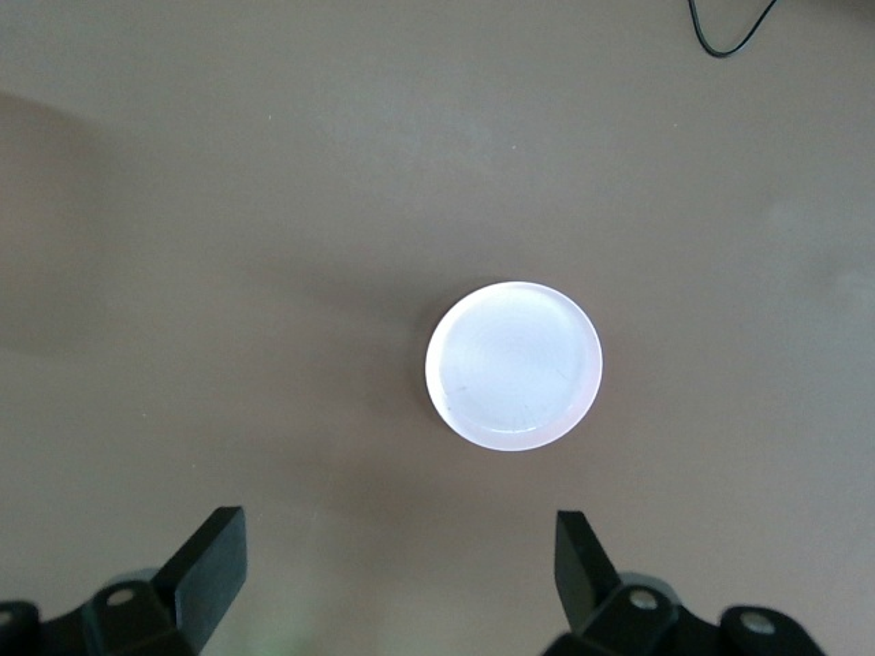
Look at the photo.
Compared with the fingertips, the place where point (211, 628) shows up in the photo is lower.
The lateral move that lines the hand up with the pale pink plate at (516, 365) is 9.5 centimetres right.
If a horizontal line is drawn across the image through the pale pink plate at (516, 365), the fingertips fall below it.
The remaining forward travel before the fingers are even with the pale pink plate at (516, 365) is 40.1 centimetres.
